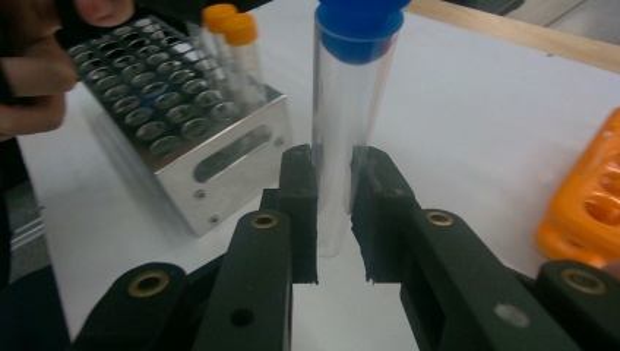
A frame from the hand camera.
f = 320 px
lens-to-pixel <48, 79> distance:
6 inches.
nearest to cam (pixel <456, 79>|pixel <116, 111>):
Pixel <116, 111>.
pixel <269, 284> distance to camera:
2 inches.
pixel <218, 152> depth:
9 inches.
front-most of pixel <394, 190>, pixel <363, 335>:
Pixel <394, 190>.
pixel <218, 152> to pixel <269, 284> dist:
7 inches.
